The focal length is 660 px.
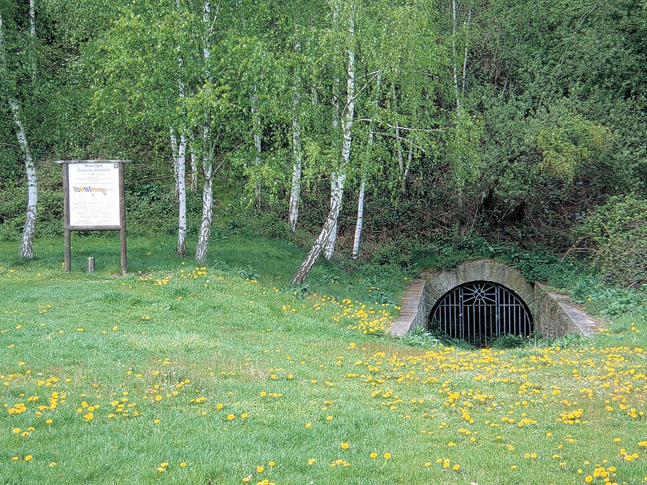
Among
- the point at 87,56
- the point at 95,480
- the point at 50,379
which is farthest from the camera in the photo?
the point at 87,56

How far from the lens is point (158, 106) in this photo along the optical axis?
1403 cm

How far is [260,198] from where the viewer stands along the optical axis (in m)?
20.9

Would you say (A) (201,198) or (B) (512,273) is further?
(A) (201,198)

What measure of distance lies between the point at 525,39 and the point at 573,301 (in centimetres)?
1121

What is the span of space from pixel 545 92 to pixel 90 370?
1694cm

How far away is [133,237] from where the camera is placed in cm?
1841

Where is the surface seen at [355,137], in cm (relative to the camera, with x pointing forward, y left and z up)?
(1548, -74, 245)

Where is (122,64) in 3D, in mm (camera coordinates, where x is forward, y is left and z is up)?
(13594, 4119, 3654)

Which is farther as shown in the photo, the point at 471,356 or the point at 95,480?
the point at 471,356

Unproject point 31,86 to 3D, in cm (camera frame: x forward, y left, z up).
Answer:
(1448, 638, 341)

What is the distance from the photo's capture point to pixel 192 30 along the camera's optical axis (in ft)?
46.0

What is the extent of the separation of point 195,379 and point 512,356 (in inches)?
192

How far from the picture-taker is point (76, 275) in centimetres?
1352

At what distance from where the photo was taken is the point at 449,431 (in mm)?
6422

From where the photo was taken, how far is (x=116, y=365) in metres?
8.19

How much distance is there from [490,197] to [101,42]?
1177 centimetres

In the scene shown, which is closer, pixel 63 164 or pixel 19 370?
pixel 19 370

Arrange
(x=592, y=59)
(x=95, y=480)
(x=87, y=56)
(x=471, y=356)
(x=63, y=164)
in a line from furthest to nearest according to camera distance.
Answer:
(x=592, y=59) → (x=87, y=56) → (x=63, y=164) → (x=471, y=356) → (x=95, y=480)

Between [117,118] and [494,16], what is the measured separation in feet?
43.3

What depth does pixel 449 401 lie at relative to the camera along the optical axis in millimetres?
7238

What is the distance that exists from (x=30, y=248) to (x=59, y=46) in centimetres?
1124

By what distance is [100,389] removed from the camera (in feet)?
24.2
